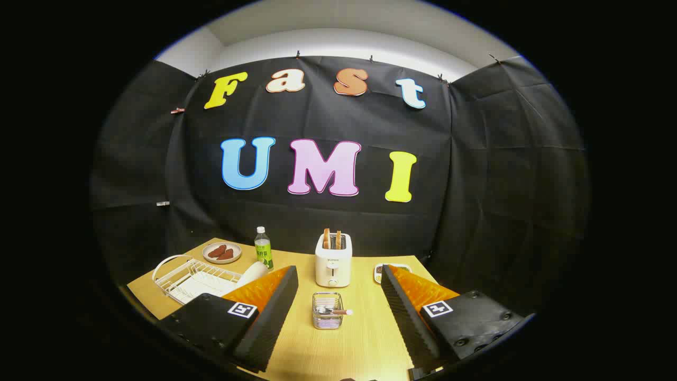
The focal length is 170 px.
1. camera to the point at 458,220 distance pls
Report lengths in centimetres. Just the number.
87.4
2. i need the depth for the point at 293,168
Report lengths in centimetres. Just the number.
81.1
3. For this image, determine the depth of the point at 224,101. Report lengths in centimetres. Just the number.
72.5
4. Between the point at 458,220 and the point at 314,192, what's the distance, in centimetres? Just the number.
85.7
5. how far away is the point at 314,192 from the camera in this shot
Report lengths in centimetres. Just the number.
83.5
